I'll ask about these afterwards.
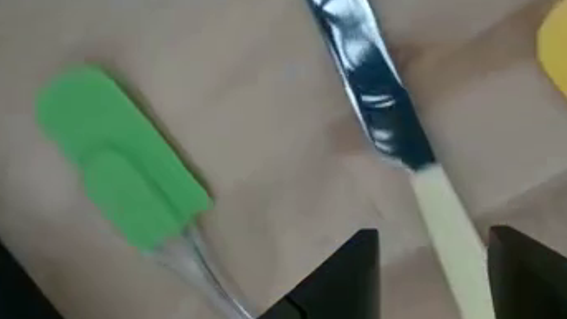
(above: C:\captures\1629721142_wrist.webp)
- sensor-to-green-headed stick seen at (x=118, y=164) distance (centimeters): 19.4
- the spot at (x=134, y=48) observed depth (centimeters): 18.2
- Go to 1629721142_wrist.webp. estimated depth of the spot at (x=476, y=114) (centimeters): 15.0
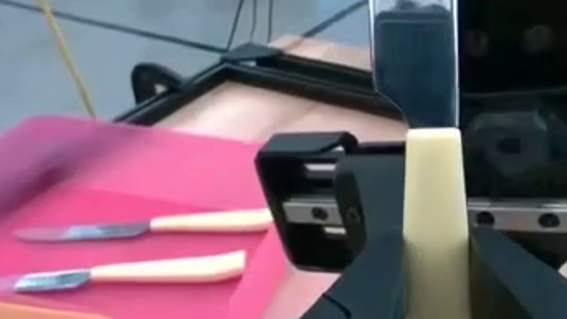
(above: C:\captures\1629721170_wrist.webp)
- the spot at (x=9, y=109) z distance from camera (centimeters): 259.9
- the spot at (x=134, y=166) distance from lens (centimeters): 50.3
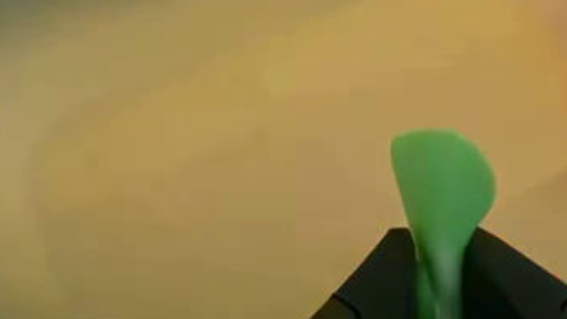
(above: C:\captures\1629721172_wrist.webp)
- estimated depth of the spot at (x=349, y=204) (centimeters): 15.2
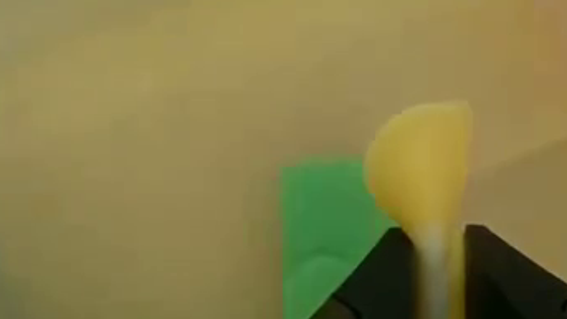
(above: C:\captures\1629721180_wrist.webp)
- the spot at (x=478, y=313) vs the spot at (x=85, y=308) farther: spot at (x=85, y=308)
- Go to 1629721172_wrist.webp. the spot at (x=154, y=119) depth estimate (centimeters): 16.0
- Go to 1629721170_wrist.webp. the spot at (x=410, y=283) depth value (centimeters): 9.7
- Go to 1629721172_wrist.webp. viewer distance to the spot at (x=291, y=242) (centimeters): 14.9
